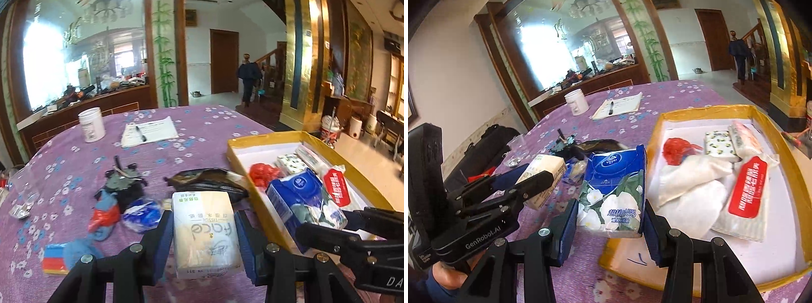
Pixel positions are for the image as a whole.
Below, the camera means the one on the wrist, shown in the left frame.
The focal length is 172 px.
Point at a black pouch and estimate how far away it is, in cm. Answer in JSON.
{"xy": [207, 181], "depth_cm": 23.9}
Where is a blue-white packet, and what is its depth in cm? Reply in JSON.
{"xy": [142, 215], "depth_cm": 21.8}
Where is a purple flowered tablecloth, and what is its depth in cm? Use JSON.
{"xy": [65, 182], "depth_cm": 32.0}
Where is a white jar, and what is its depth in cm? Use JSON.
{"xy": [91, 124], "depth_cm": 47.1}
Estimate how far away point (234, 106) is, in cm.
358.3
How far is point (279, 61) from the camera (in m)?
2.843
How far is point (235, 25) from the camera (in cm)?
370.9
